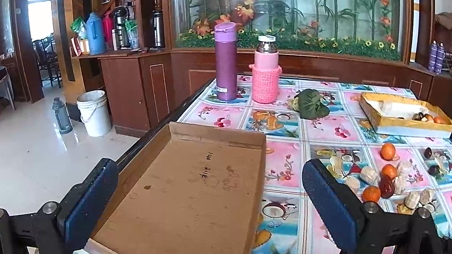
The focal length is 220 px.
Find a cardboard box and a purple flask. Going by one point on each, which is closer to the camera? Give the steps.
Cardboard box: pixel (179, 219), depth ≈ 26.4 cm
Purple flask: pixel (224, 32), depth ≈ 57.4 cm
Comparison: 26.4 < 57.4
Answer: cardboard box
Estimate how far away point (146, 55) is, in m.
1.55
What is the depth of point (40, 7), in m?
3.30
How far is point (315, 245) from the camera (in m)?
0.21
